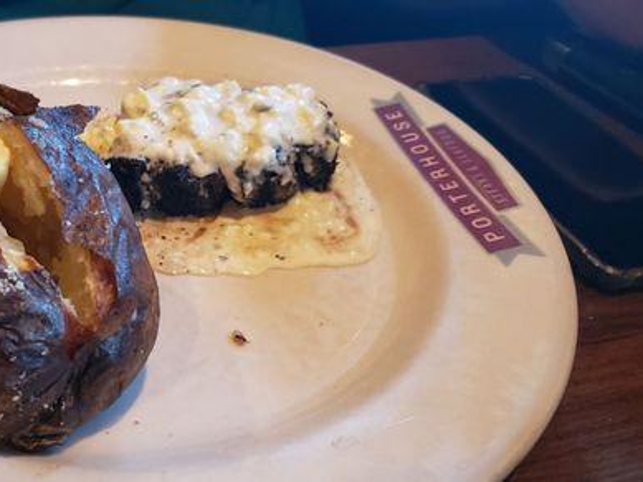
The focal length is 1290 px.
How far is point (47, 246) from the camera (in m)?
0.362
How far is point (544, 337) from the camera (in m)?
0.398
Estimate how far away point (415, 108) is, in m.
0.510
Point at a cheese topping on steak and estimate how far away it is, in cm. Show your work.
Pixel: (212, 127)
Opposite edges: (83, 134), (334, 124)
Apparent span = √((334 - 83)² + (134 - 124)²) = 251 px
Real span ≈ 9.1 cm
Depth = focal length · real span / apparent span = 1290 · 9.1 / 251 = 46.8 cm
